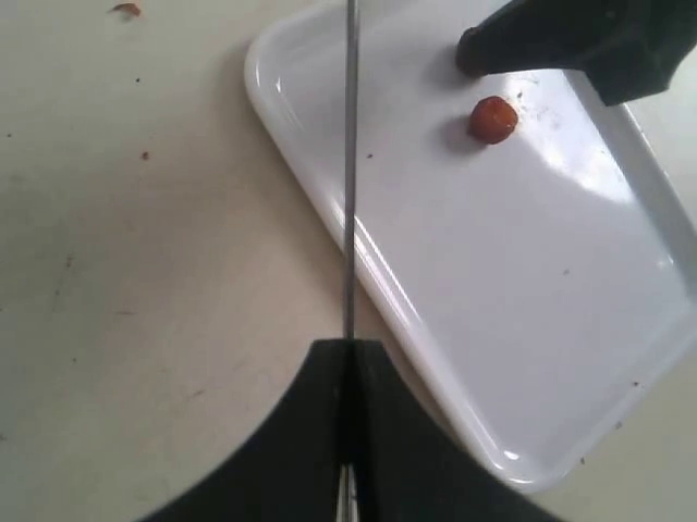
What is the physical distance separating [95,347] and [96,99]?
0.339ft

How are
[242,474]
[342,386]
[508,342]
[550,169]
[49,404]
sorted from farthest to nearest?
1. [550,169]
2. [508,342]
3. [49,404]
4. [342,386]
5. [242,474]

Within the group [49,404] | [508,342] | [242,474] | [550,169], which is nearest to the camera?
[242,474]

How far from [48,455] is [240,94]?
0.17 m

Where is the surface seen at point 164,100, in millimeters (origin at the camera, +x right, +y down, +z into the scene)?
(-80, -60, 238)

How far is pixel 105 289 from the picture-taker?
21.9 cm

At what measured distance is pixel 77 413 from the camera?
21.0 centimetres

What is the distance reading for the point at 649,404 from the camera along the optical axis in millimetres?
295

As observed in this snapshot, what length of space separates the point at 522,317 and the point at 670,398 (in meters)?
0.10

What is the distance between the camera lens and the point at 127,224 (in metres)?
0.23

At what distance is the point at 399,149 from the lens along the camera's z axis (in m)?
0.27

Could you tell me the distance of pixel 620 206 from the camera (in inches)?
12.11

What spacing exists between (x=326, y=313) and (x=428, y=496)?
184 mm

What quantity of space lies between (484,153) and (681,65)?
163mm

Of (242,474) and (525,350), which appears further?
(525,350)

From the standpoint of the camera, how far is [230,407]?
8.94 inches

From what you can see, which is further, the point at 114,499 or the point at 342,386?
the point at 114,499

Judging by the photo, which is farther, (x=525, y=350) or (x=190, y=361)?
(x=525, y=350)

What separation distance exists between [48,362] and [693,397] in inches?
12.92

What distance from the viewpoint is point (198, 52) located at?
0.25 metres

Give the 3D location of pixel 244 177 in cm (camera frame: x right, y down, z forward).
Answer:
(-4.6, -2.7, 24.4)

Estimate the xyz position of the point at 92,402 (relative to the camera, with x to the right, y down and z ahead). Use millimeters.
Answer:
(-99, 65, 212)

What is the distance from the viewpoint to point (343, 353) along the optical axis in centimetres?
10.7
